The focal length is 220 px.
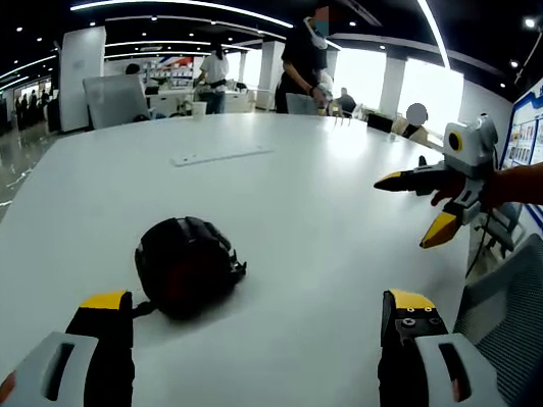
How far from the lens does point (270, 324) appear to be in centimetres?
19.1

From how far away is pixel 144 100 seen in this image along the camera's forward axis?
996 millimetres

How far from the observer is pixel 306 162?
593 millimetres

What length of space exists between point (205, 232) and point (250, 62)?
692.7 centimetres

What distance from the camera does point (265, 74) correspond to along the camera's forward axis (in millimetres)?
5543

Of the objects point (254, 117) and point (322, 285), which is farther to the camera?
point (254, 117)

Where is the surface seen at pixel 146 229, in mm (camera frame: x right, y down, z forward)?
(-182, 39, 275)

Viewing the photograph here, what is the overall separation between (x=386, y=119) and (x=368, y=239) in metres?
1.71

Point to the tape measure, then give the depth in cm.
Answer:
(188, 263), 15.2 cm

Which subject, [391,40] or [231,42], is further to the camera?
[231,42]

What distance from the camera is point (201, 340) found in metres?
0.16

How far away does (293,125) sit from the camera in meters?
1.05

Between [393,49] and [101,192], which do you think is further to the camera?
[393,49]

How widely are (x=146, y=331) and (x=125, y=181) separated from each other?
1.108 ft

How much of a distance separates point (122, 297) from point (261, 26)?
602.5 cm

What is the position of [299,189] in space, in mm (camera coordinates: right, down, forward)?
(59, -30, 448)

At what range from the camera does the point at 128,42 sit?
3.51 metres

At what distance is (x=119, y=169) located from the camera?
1.364 feet
